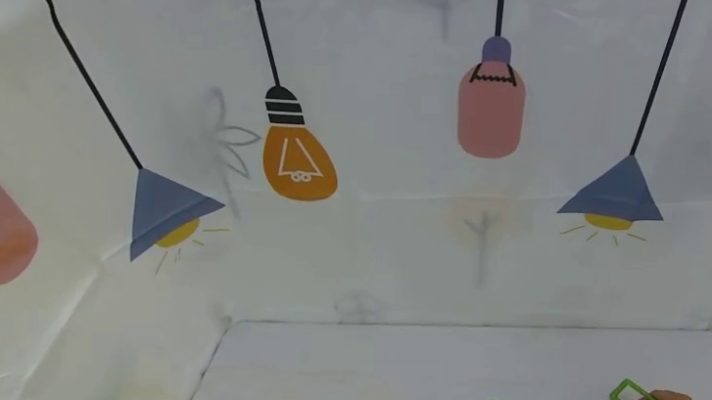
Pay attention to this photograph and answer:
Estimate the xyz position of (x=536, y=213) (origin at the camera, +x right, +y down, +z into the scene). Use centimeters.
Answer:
(25.0, 1.9, 59.6)

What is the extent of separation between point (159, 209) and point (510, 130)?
45.8 centimetres

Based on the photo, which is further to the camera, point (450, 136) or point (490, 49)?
point (450, 136)

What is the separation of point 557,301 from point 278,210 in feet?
1.560

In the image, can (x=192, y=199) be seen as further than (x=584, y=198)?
Yes

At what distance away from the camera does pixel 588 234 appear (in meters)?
0.599

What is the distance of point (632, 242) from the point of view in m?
0.590

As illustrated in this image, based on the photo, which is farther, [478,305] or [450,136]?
[478,305]

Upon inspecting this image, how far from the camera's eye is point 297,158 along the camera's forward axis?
0.611m

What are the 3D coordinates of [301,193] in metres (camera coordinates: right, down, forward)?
(-0.072, -0.009, 0.646)

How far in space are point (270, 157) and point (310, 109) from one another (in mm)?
100

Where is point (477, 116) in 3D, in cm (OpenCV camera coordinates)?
(14.3, -11.0, 52.5)

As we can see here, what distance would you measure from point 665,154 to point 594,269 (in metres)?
0.228

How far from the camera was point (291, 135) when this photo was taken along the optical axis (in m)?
0.594

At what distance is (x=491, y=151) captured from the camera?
0.546 m

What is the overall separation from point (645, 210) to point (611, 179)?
3.00 inches

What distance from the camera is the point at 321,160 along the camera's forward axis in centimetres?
60.3

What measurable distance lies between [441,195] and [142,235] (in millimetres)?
388

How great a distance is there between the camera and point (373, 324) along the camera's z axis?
0.800 meters

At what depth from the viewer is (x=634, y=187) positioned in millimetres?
531

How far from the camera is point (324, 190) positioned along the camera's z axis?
2.076 feet

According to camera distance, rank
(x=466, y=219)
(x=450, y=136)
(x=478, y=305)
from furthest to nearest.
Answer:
1. (x=478, y=305)
2. (x=466, y=219)
3. (x=450, y=136)

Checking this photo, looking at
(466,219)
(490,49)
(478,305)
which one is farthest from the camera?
(478,305)
